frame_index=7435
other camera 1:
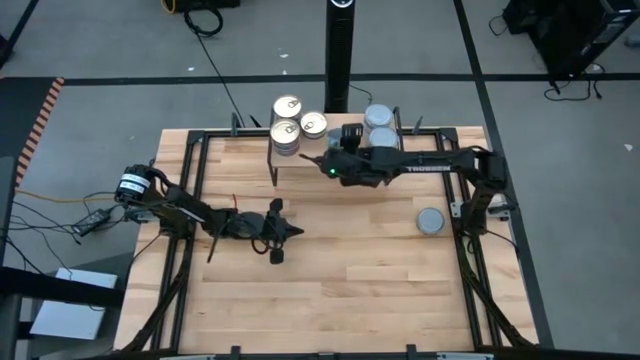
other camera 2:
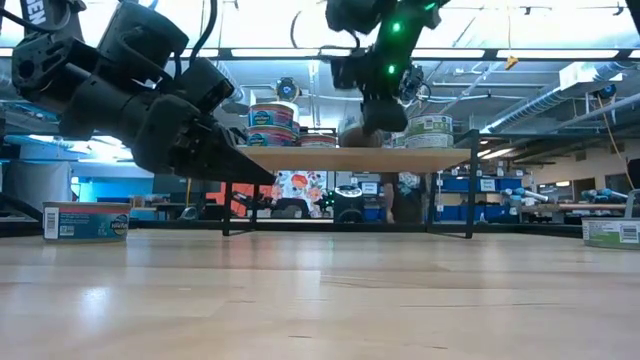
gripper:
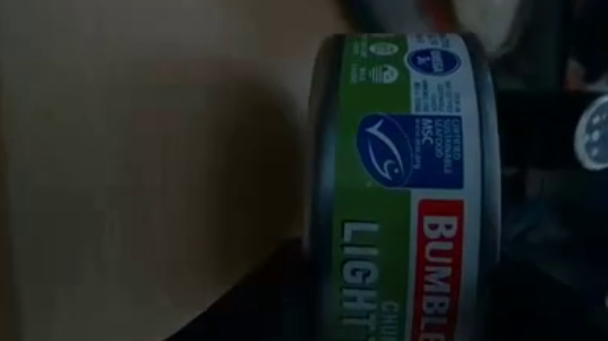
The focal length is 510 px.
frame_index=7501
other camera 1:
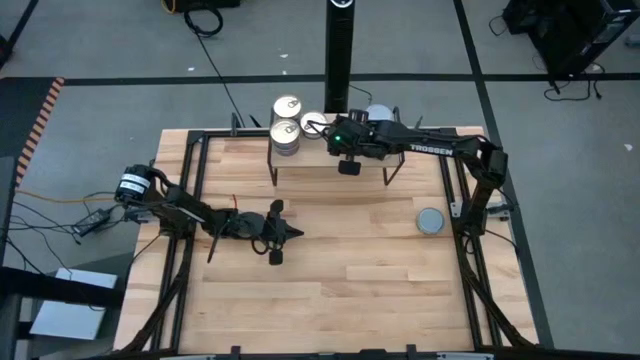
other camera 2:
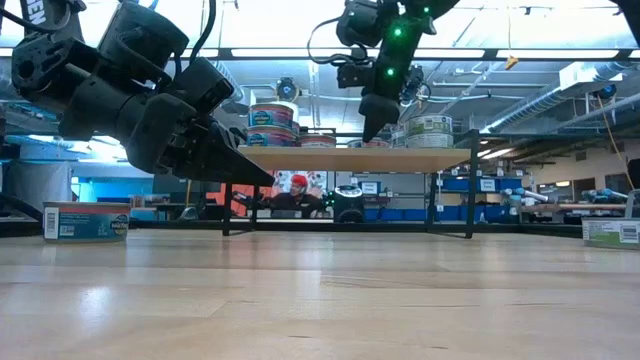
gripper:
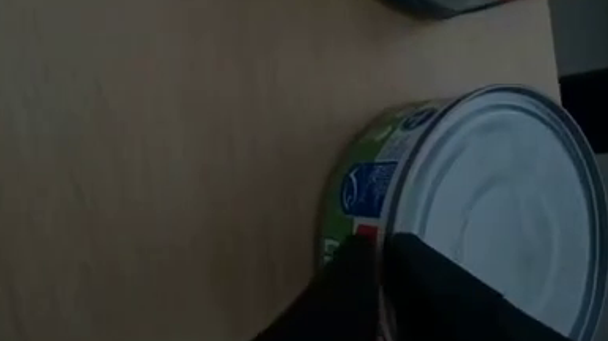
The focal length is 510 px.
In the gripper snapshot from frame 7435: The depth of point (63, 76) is 9.7 inches.
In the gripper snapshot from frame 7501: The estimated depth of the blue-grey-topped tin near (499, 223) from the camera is 4.7 inches.
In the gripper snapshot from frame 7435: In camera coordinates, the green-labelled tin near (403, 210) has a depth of 3.3 inches.
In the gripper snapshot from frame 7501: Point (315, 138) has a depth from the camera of 5.0 inches.
